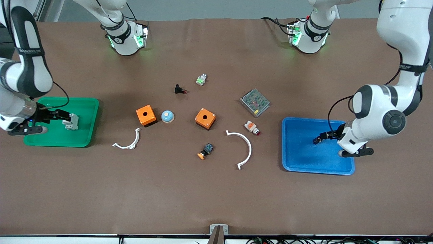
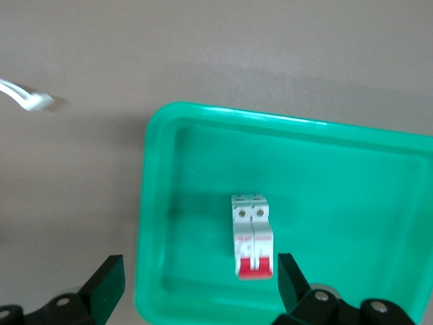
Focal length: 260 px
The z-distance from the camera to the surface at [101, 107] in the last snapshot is 27.7 cm.
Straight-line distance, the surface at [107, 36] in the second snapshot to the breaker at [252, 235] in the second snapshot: 24.2 cm.
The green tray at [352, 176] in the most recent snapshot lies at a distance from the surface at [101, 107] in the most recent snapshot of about 28.3 cm.
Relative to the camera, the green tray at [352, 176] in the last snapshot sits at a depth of 28.9 cm.
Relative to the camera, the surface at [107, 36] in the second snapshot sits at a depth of 26.1 cm.
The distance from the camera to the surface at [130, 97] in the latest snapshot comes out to 27.4 cm.
